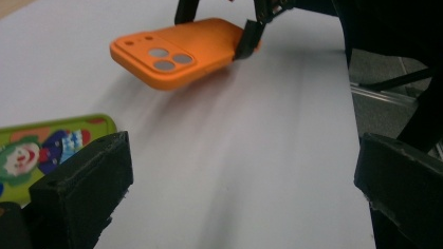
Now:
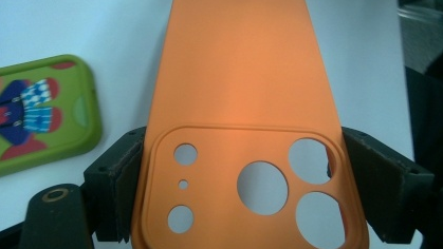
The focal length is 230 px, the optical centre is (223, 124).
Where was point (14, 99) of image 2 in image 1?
[56, 142]
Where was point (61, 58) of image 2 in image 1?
[95, 115]
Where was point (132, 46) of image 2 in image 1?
[147, 110]
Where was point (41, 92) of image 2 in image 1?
[76, 139]
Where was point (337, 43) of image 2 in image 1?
[304, 115]
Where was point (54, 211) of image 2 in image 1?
on the gripper
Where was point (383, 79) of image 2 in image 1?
[340, 143]
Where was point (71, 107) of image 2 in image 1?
hidden
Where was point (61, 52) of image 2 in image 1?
[94, 111]
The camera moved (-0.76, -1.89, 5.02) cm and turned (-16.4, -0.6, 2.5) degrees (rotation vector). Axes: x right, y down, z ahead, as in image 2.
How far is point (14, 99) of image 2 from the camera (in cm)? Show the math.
In image 1: (56, 142)
Lens distortion: small
Without the rotation = (56, 142) rotated by (16.4, 0.6, -2.5) degrees = (57, 83)
Shift in x = 57 - 14 = 43 px
Pixels from centre = 57 - 223 = -166 px
Depth = (focal length * move right - pixels from centre * move ahead) / shift = (230 * (-0.76) - (-166) * 5.02) / 43 = (-174.8 - (-833.32)) / 43 = 658.52 / 43 = 15.3 cm
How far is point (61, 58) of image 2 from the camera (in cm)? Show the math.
In image 1: (95, 115)
Lens distortion: small
Without the rotation = (95, 115) rotated by (16.4, 0.6, -2.5) degrees = (90, 53)
Shift in x = 90 - 61 = 29 px
Pixels from centre = 90 - 223 = -133 px
Depth = (focal length * move right - pixels from centre * move ahead) / shift = (230 * (-0.76) - (-133) * 5.02) / 29 = (-174.8 - (-667.66)) / 29 = 492.86 / 29 = 17.0 cm
